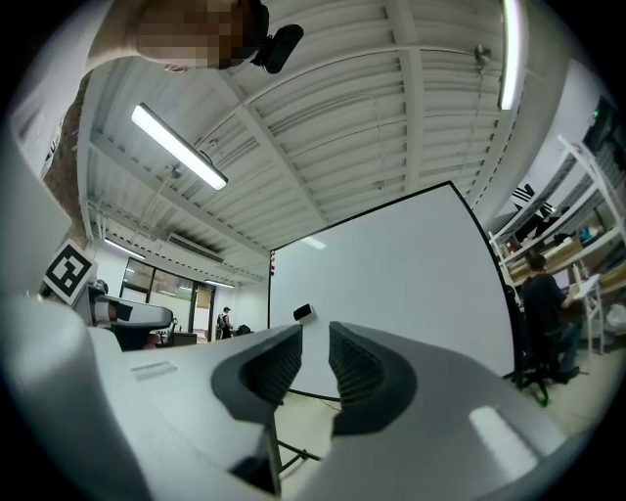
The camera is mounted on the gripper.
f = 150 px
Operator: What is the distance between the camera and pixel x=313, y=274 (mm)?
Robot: 805 mm
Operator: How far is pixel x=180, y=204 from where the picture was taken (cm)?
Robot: 182.6 cm
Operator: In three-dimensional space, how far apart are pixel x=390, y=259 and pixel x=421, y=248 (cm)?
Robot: 14.2 cm
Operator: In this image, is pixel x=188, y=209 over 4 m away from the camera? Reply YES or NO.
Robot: NO
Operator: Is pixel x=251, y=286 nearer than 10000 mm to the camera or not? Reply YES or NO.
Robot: YES
